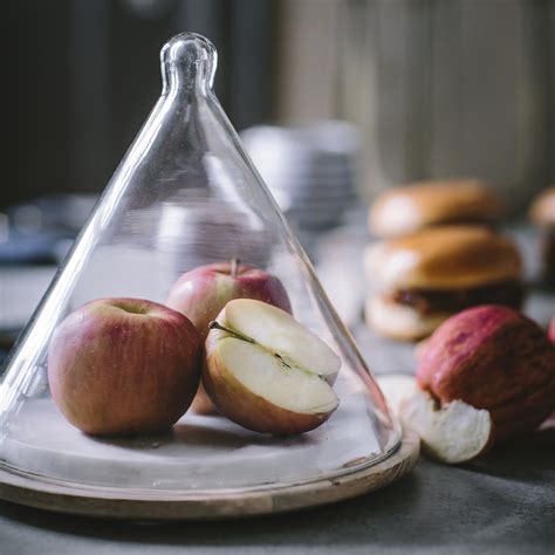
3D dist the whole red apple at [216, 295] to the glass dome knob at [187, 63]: 0.125 metres
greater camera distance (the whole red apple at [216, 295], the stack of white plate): The stack of white plate
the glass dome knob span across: 0.029 metres
